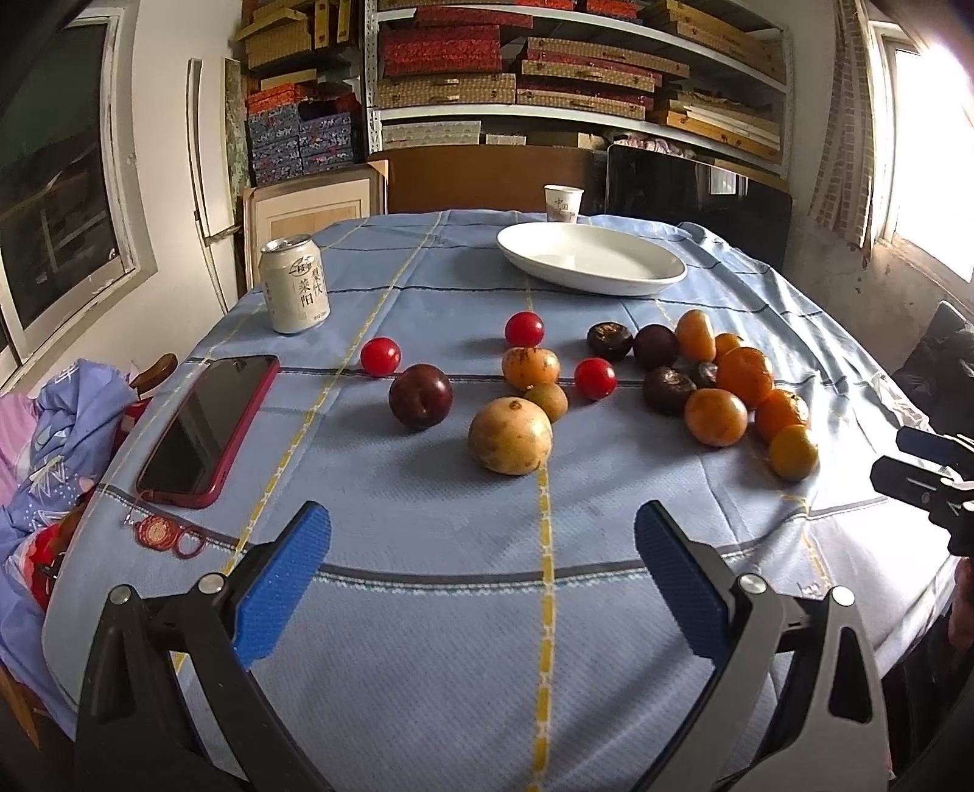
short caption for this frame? Gripper facing assorted fruit on a table
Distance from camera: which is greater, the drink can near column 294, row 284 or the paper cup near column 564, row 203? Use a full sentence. When the drink can near column 294, row 284 and the paper cup near column 564, row 203 are compared by camera distance, the farther is the paper cup.
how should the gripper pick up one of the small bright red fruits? Close slowly with light force so it doesn't get squashed or roll away.
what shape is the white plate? Looks oval, with a shallow rim
